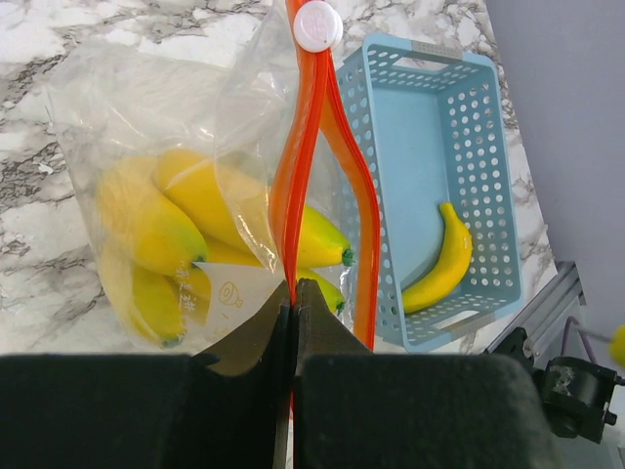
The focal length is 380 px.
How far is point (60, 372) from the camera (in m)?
0.032
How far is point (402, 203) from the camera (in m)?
0.464
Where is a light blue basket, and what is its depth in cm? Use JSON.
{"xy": [428, 124], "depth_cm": 49.5}
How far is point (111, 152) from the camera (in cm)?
29.2
